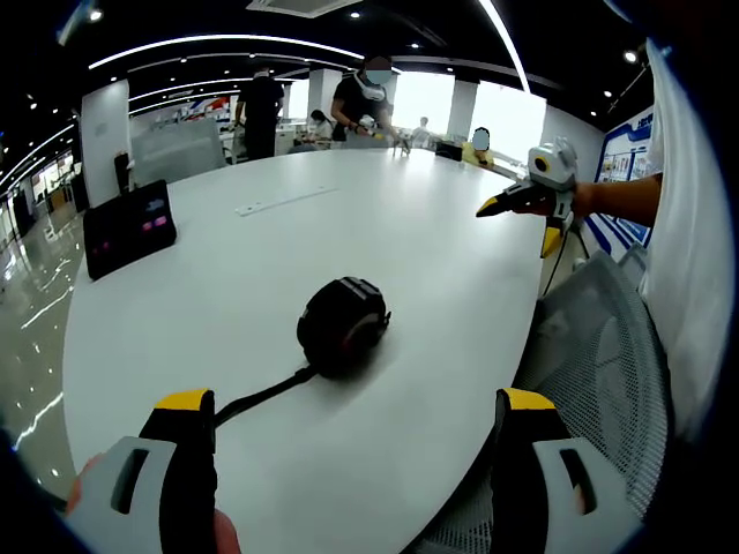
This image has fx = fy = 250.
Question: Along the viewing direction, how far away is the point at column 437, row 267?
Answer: about 41.4 cm

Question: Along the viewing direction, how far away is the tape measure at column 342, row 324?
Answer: about 19.3 cm

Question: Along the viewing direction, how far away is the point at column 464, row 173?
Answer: about 130.1 cm

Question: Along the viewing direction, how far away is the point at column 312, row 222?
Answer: about 50.2 cm

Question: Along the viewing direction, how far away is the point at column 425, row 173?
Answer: about 107.0 cm

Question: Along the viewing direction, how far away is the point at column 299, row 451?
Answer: about 17.0 cm

